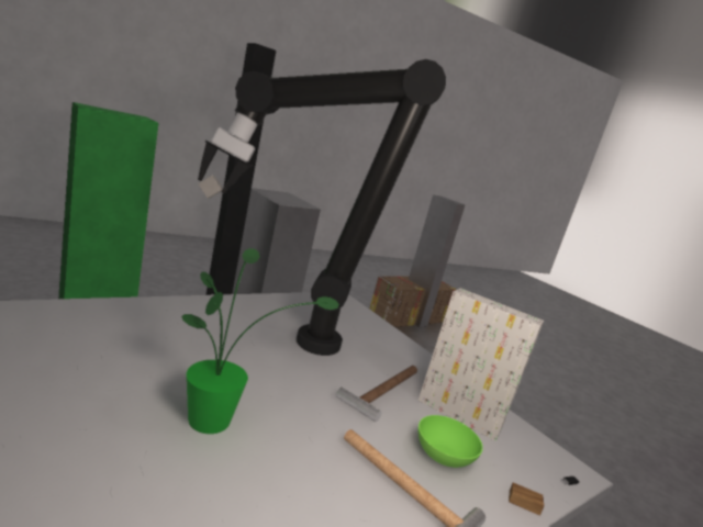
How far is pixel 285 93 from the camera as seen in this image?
3.771 ft

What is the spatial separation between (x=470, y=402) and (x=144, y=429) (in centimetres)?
69.3

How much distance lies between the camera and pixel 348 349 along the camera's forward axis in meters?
1.316

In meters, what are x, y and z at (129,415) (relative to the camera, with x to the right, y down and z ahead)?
(-0.409, 0.280, 0.852)

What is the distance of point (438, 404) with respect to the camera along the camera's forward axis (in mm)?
1118

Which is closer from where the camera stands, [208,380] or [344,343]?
[208,380]

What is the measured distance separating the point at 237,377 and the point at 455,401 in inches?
20.55

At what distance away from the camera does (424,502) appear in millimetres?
800

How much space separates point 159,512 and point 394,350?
82.2 cm

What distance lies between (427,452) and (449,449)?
84 mm

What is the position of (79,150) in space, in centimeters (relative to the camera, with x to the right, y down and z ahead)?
(-100.7, -41.7, 171.6)

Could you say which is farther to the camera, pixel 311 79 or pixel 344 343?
pixel 344 343

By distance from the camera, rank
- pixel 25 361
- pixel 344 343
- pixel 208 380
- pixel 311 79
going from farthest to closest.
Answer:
1. pixel 344 343
2. pixel 311 79
3. pixel 25 361
4. pixel 208 380

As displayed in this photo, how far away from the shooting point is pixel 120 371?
0.969 m

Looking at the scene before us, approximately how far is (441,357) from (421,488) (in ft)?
1.124

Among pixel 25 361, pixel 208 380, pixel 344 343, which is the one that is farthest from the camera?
pixel 344 343

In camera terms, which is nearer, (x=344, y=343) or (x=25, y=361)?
(x=25, y=361)

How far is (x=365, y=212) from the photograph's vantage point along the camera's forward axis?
115.3 cm

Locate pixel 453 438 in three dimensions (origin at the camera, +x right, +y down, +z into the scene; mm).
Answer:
(220, 379, 1001)

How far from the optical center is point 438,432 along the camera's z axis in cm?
100.7

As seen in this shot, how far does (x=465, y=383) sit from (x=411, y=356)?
0.309 metres

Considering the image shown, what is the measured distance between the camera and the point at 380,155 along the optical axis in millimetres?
1122

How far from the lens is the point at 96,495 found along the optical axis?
678 mm
